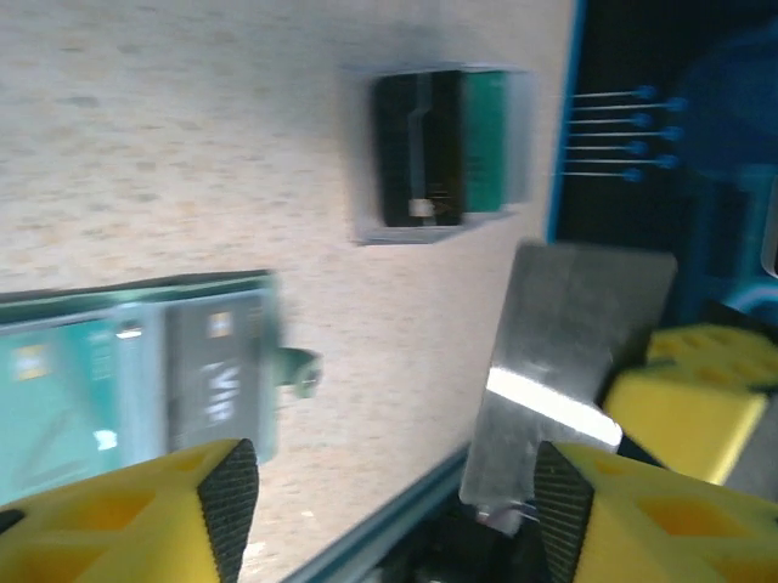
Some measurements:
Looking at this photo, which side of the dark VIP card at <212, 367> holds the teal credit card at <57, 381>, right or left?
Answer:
left
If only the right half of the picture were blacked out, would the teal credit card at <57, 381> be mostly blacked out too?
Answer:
no
